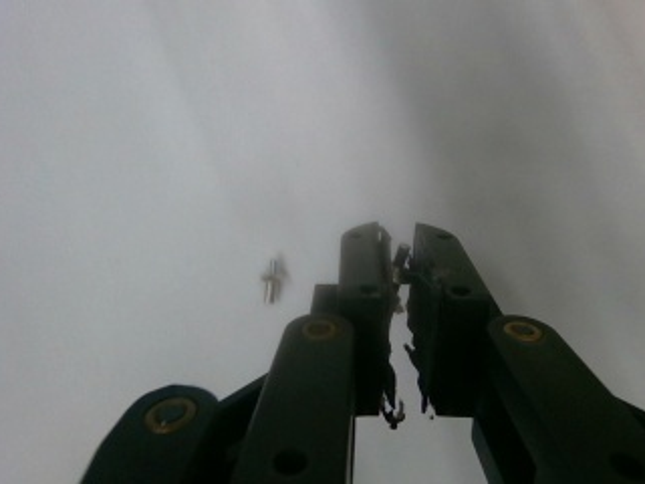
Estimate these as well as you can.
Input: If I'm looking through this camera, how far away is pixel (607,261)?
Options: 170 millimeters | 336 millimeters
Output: 170 millimeters
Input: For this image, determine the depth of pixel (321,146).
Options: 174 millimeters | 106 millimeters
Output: 174 millimeters
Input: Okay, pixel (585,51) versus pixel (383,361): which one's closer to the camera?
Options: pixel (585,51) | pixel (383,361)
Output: pixel (383,361)
